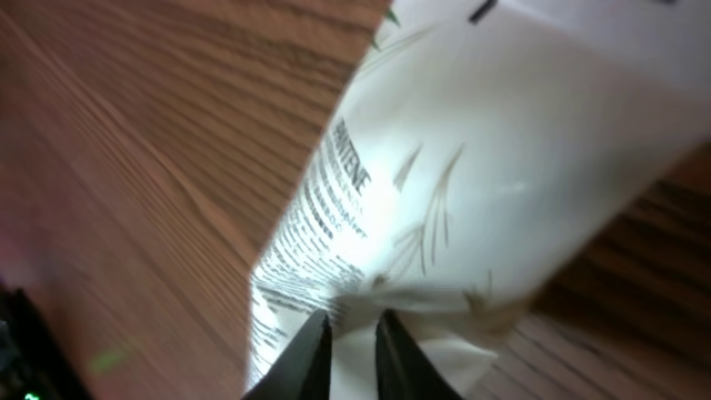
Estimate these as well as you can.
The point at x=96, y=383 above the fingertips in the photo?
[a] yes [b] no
b
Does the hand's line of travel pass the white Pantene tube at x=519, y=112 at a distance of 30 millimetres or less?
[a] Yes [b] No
b
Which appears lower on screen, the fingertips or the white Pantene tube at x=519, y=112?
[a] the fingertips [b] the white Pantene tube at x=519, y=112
a
